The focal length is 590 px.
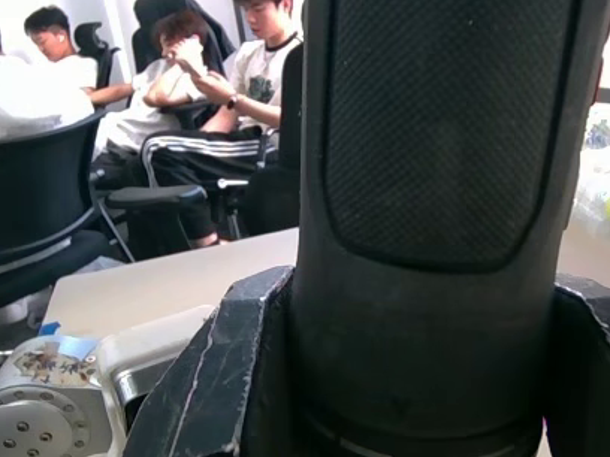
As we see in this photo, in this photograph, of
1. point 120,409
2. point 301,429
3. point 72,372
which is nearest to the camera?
point 301,429

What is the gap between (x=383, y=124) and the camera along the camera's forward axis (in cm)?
6.0

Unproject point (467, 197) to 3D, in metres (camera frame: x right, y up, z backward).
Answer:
(0.017, 0.003, -0.060)

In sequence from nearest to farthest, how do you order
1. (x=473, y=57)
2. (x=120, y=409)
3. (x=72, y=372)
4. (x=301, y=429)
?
(x=473, y=57)
(x=301, y=429)
(x=120, y=409)
(x=72, y=372)

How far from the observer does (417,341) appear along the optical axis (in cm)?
6.8

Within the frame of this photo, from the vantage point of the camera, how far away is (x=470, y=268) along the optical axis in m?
0.063

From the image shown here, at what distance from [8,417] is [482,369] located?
295 millimetres

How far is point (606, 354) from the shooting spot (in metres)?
0.064

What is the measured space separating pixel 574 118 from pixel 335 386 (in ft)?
0.140

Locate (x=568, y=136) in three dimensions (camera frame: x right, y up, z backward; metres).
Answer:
(0.028, 0.010, -0.060)

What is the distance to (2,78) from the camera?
4.720 ft

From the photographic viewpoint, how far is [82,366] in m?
0.314

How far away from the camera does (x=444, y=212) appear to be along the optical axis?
61mm

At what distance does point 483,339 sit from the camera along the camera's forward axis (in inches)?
2.66

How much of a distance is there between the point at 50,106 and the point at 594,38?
1.609 metres

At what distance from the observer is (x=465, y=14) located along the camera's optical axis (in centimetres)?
5.5

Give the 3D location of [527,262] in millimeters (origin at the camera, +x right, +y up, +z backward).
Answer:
(25, -4, -65)

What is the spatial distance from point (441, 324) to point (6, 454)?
308 millimetres

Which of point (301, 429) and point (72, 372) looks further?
point (72, 372)

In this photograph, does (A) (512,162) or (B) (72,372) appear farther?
(B) (72,372)

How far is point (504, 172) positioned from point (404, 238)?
1.3 cm

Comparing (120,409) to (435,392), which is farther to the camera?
(120,409)
